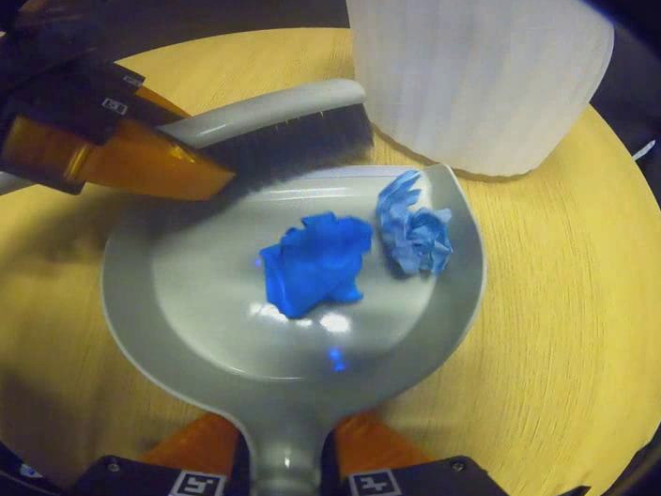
Prompt: In terms of depth, which comes first from the camera: the spot at column 477, row 205 or the spot at column 266, row 276? Return JSON.
Response: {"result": "spot at column 266, row 276"}

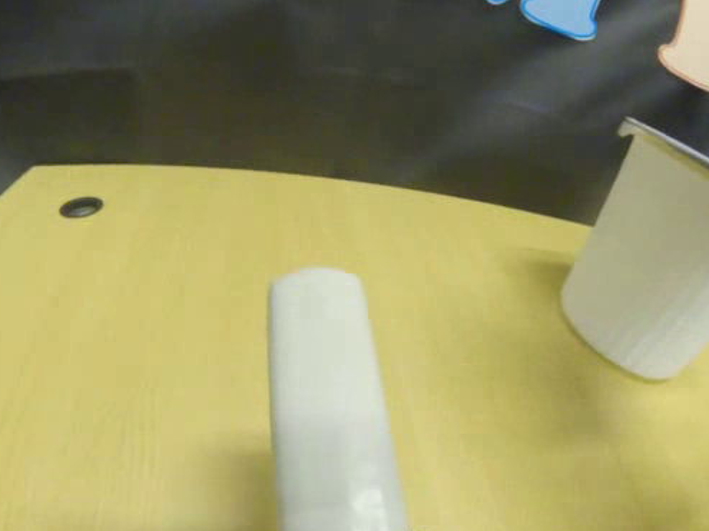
Prompt: In terms of depth, which comes first from the camera: the broom seen at column 334, row 431 or the desk seen at column 30, row 417? Return JSON.
Response: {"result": "broom"}

